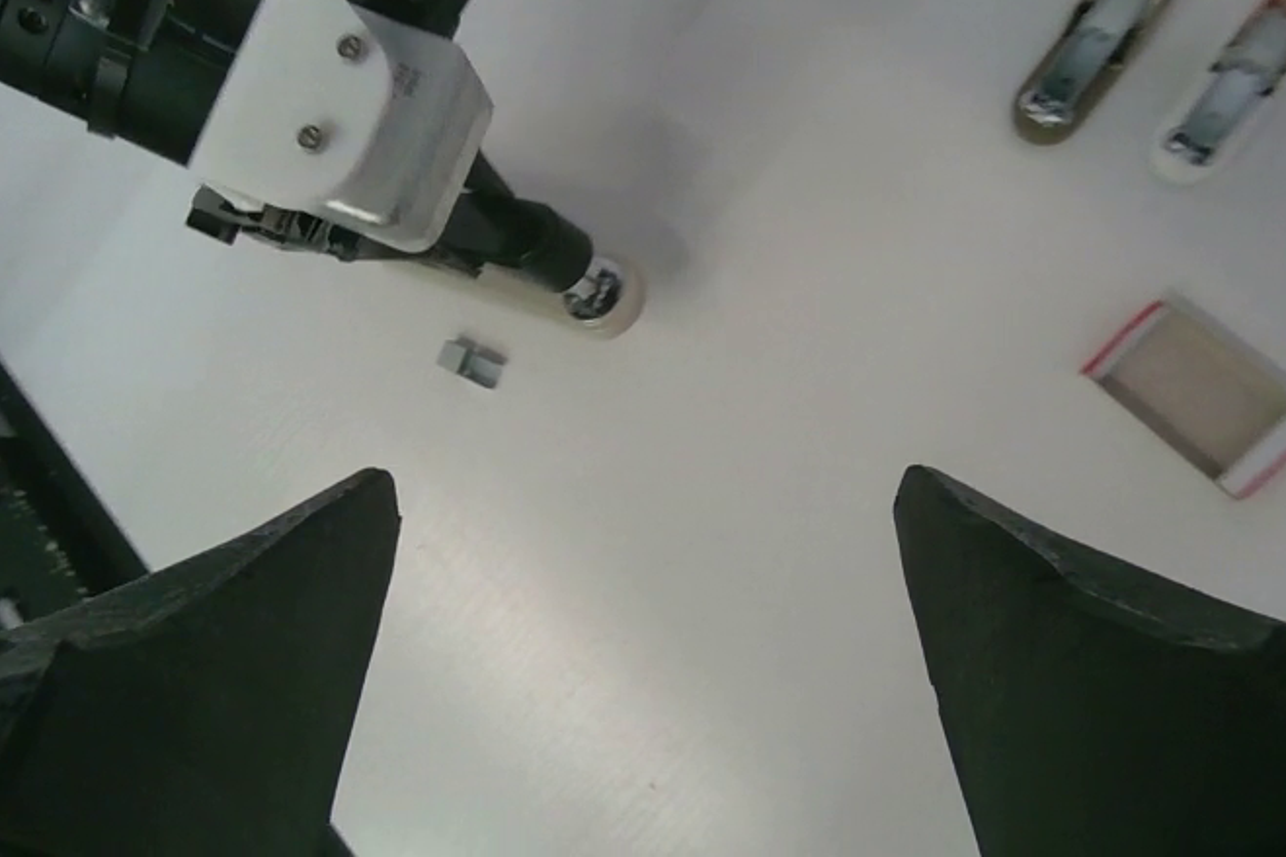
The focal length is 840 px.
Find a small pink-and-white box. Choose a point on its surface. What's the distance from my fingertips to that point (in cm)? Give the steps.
Where the fingertips would meet: at (644, 485), depth ~ 14.9 cm
Small pink-and-white box: at (1206, 395), depth ~ 30.0 cm
Forward = object depth - fingertip depth = 30.0 - 14.9 = 15.1 cm
Right of the fingertips ~ 20.1 cm
Down from the fingertips ~ -1.5 cm
Total distance = sqrt(forward**2 + right**2 + down**2) = sqrt(15.1**2 + 20.1**2 + (-1.5)**2) = 25.2 cm
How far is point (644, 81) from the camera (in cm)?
38.9
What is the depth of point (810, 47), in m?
0.36
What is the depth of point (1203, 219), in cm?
30.8
